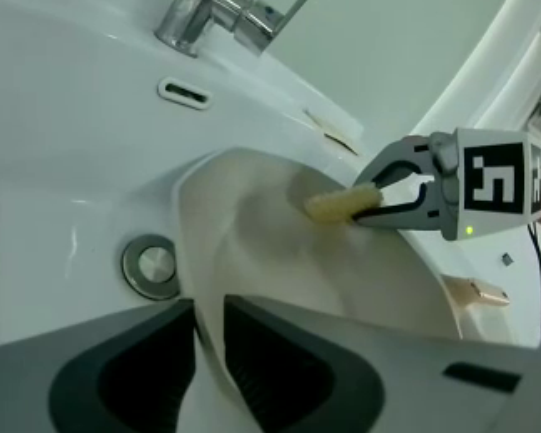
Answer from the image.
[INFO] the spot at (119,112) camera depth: 15.9 cm
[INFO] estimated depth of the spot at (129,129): 17.4 cm
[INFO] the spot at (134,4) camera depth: 16.1 cm
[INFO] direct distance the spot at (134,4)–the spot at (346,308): 41.6 cm
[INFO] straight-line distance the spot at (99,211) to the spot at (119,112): 9.4 cm
